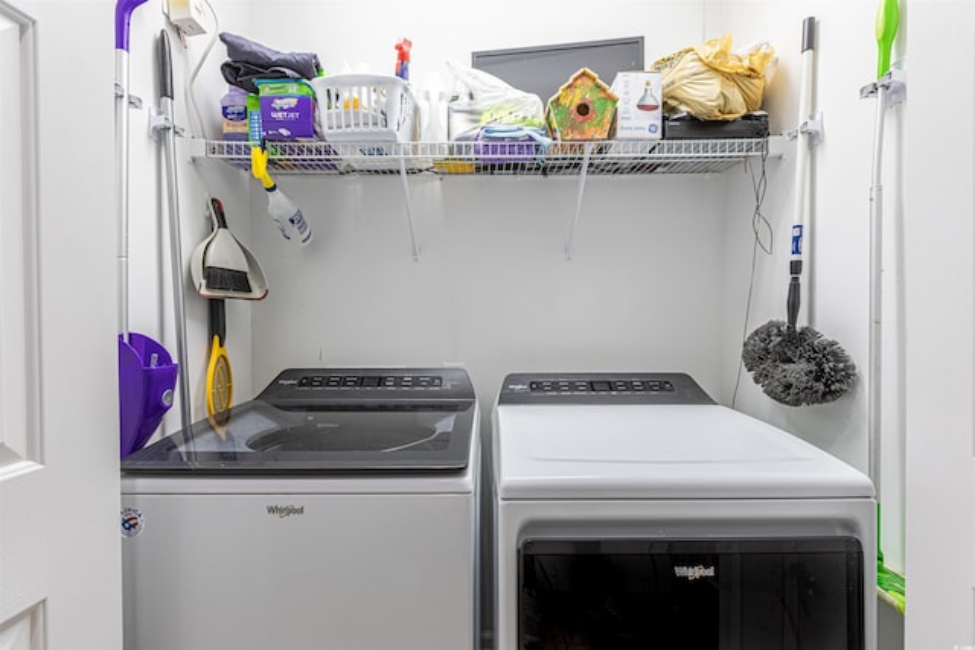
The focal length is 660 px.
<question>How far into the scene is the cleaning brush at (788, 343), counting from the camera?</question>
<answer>1.55m</answer>
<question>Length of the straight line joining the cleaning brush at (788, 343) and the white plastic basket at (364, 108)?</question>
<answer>1.17m</answer>
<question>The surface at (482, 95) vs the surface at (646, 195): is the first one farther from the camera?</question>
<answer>no</answer>
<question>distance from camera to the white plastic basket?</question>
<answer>1.65m</answer>
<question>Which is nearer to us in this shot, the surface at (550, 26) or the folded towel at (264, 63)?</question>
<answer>the folded towel at (264, 63)</answer>
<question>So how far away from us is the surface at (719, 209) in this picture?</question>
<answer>2.14m</answer>
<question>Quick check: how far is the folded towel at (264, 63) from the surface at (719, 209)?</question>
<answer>1.43m</answer>
